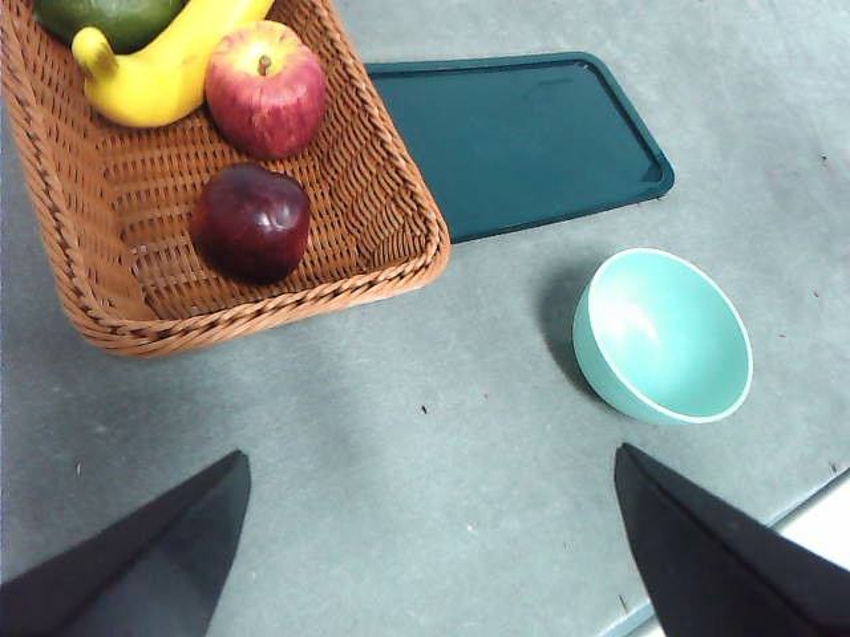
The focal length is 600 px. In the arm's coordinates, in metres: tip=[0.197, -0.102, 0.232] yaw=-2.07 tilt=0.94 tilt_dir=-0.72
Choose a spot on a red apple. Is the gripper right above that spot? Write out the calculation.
Red apple: at (267, 89)
Going straight down, the gripper lands at: (314, 598)
Error right in the image ≈ -0.060 m
Error up in the image ≈ 0.248 m
Image right, in the arm's axes = (cos(yaw), sin(yaw)) = (cos(-2.07), sin(-2.07)) = (-0.479, -0.878)
Image up, in the arm's axes = (-sin(yaw), cos(yaw)) = (0.878, -0.479)
Move = error right · image right + error up · image up = -0.060 · (-0.479, -0.878) + 0.248 · (0.878, -0.479) = (0.246, -0.066) m
Target = tip + move = (0.197, -0.102) + (0.246, -0.066) = (0.443, -0.168) m
Distance to move = √(0.246² + (-0.066)²) = 0.255 m
Lined up (within 0.02 m)? 0.255 ≥ 0.02, so no
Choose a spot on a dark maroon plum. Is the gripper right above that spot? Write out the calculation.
Dark maroon plum: at (250, 220)
Going straight down, the gripper lands at: (314, 598)
Error right in the image ≈ -0.057 m
Error up in the image ≈ 0.165 m
Image right, in the arm's axes = (cos(yaw), sin(yaw)) = (cos(-2.07), sin(-2.07)) = (-0.479, -0.878)
Image up, in the arm's axes = (-sin(yaw), cos(yaw)) = (0.878, -0.479)
Move = error right · image right + error up · image up = -0.057 · (-0.479, -0.878) + 0.165 · (0.878, -0.479) = (0.172, -0.029) m
Target = tip + move = (0.197, -0.102) + (0.172, -0.029) = (0.369, -0.131) m
Distance to move = √(0.172² + (-0.029)²) = 0.174 m
Lined up (within 0.02 m)? 0.174 ≥ 0.02, so no
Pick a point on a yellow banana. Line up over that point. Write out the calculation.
Yellow banana: at (166, 68)
Going straight down, the gripper lands at: (314, 598)
Error right in the image ≈ -0.116 m
Error up in the image ≈ 0.259 m
Image right, in the arm's axes = (cos(yaw), sin(yaw)) = (cos(-2.07), sin(-2.07)) = (-0.479, -0.878)
Image up, in the arm's axes = (-sin(yaw), cos(yaw)) = (0.878, -0.479)
Move = error right · image right + error up · image up = -0.116 · (-0.479, -0.878) + 0.259 · (0.878, -0.479) = (0.283, -0.022) m
Target = tip + move = (0.197, -0.102) + (0.283, -0.022) = (0.480, -0.124) m
Distance to move = √(0.283² + (-0.022)²) = 0.284 m
Lined up to begin with (within 0.02 m)? 0.284 ≥ 0.02, so no
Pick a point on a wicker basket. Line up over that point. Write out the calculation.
Wicker basket: at (387, 186)
Going straight down, the gripper lands at: (314, 598)
Error right in the image ≈ 0.015 m
Error up in the image ≈ 0.223 m
Image right, in the arm's axes = (cos(yaw), sin(yaw)) = (cos(-2.07), sin(-2.07)) = (-0.479, -0.878)
Image up, in the arm's axes = (-sin(yaw), cos(yaw)) = (0.878, -0.479)
Move = error right · image right + error up · image up = 0.015 · (-0.479, -0.878) + 0.223 · (0.878, -0.479) = (0.189, -0.120) m
Target = tip + move = (0.197, -0.102) + (0.189, -0.120) = (0.386, -0.222) m
Distance to move = √(0.189² + (-0.120)²) = 0.224 m
Lined up to begin with (within 0.02 m)? 0.224 ≥ 0.02, so no
